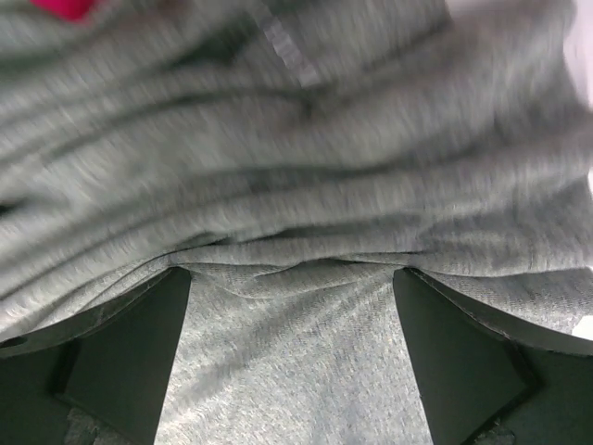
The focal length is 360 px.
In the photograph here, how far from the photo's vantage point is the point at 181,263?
14.0 cm

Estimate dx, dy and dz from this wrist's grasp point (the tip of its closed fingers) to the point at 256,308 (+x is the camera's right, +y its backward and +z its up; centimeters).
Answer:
(-1.5, -0.7, -1.6)

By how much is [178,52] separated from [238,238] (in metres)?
0.065

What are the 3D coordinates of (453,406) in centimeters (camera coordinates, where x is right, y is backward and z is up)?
(4.2, -9.5, -4.8)

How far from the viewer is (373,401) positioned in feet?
0.605

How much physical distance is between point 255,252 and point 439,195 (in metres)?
0.069

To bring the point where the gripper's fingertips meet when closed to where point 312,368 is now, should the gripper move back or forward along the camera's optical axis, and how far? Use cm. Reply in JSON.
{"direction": "forward", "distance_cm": 2.5}

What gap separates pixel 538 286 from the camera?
0.144m

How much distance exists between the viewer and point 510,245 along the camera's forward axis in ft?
0.441

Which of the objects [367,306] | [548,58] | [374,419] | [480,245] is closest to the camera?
[548,58]

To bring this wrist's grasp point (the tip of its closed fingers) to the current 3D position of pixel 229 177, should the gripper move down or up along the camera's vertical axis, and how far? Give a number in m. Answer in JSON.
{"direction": "up", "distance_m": 0.037}

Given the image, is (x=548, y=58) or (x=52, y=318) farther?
(x=52, y=318)

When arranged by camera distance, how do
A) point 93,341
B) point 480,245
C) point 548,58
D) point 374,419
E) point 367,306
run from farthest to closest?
point 374,419, point 367,306, point 480,245, point 548,58, point 93,341

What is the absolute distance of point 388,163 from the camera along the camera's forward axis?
0.125m

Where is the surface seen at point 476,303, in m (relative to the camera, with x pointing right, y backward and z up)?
(0.050, -0.099, -0.022)

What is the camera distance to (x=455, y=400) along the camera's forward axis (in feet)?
0.309

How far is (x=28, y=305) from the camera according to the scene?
0.460ft

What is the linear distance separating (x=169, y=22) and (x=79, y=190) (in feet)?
0.215

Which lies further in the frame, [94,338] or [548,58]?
[548,58]

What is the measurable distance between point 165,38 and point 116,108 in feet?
0.095

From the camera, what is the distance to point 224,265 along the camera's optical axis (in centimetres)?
14.1

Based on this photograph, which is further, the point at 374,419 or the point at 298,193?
the point at 374,419

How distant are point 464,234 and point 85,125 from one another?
0.459 feet

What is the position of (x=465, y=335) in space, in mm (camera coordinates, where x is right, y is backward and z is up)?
(42, -88, -27)

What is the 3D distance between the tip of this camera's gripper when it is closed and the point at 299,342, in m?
0.039

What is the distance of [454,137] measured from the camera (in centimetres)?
12.2

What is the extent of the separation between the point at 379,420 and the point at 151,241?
0.488ft
